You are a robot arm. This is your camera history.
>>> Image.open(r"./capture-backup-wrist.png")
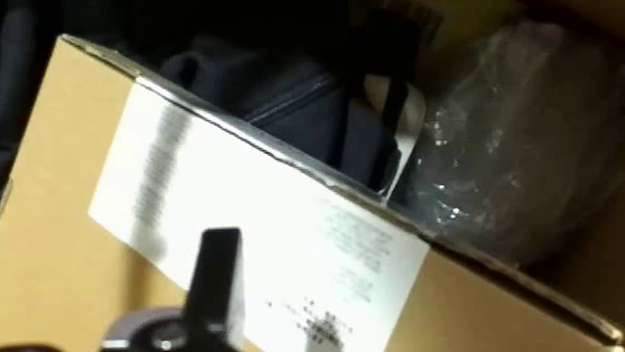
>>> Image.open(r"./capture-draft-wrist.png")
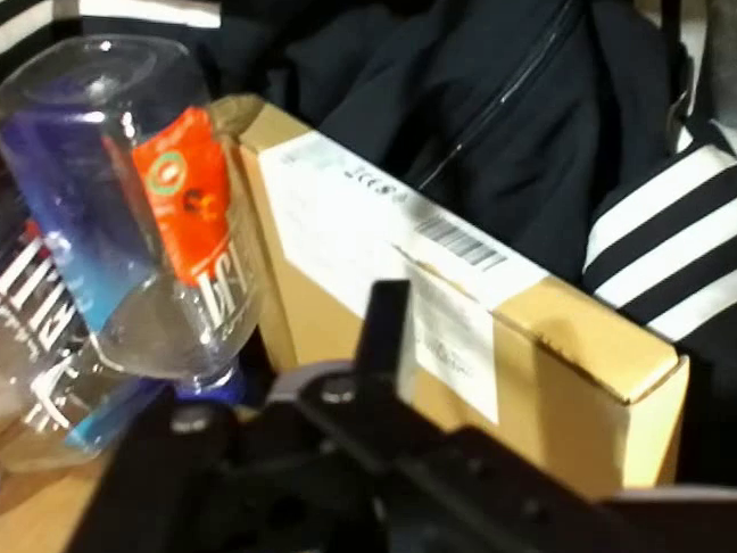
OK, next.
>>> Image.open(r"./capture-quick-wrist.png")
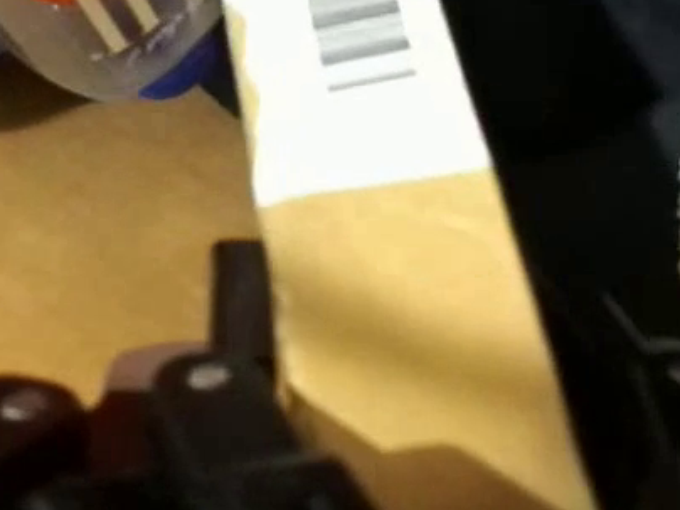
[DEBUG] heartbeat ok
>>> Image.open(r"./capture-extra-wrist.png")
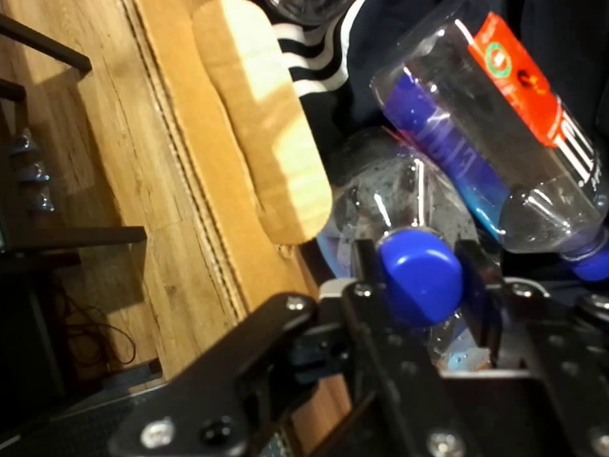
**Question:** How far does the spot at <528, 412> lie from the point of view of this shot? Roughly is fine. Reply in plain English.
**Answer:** Looks like 85 millimeters.

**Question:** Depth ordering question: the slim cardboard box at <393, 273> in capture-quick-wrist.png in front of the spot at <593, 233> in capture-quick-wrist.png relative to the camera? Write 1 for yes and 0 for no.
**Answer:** 1

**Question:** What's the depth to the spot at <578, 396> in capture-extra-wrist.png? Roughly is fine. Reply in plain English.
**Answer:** The camera is 78 millimeters from the spot at <578, 396> in capture-extra-wrist.png.

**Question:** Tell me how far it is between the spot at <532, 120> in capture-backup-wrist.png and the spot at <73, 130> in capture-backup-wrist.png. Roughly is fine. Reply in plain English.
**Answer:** It comes to 167 millimeters.

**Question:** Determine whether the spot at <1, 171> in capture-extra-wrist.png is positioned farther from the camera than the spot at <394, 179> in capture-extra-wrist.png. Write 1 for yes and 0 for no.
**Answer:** 1

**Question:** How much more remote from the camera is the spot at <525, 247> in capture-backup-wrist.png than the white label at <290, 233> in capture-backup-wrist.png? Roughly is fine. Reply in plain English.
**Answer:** The gap is 86 millimeters.

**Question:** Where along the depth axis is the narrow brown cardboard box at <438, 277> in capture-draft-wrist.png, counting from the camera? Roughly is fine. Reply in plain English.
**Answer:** Roughly 251 millimeters from the viewpoint.

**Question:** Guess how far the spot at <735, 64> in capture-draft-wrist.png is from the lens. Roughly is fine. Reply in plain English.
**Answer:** Somewhere near 279 millimeters.

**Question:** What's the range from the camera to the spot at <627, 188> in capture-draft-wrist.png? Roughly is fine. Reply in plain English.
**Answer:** It's 264 millimeters away.

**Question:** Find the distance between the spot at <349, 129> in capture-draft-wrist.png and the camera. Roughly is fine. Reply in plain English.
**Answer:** Approximately 301 millimeters.

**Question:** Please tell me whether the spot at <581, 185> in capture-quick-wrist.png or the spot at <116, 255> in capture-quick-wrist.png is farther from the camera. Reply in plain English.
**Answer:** The more distant is the spot at <116, 255> in capture-quick-wrist.png.

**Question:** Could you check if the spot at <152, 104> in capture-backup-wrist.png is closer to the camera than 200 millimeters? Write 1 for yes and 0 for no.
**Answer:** 0

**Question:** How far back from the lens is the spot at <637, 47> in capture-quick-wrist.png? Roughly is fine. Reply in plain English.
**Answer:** Estimated at 195 millimeters.

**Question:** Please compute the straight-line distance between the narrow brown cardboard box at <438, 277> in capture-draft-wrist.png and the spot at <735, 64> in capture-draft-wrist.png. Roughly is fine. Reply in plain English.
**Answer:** approx 135 millimeters

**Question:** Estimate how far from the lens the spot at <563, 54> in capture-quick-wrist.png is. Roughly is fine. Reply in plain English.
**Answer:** It's 206 millimeters away.

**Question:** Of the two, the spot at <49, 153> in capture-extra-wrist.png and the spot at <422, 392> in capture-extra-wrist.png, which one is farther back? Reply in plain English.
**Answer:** The spot at <49, 153> in capture-extra-wrist.png is farther.

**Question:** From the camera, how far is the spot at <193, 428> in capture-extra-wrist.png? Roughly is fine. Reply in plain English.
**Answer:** Maybe 82 millimeters.

